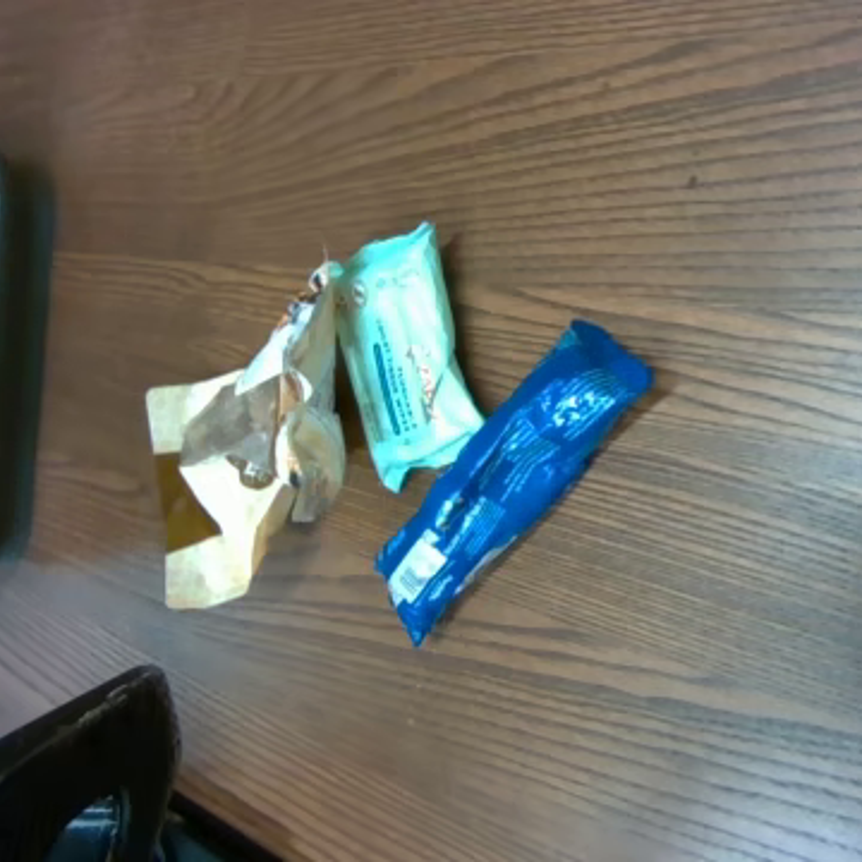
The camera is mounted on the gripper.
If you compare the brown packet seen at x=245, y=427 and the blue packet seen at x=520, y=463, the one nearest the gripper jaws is the blue packet.
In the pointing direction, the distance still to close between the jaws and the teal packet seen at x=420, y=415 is 296 millimeters.
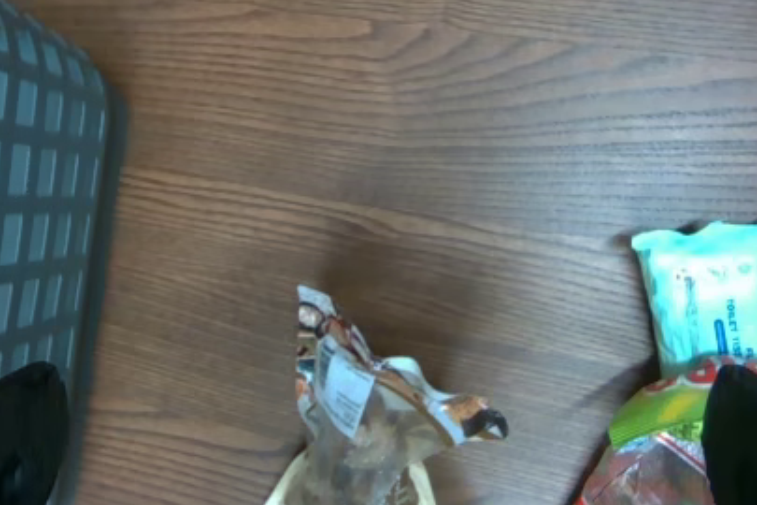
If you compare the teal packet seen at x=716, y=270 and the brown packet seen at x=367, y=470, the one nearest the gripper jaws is the brown packet.
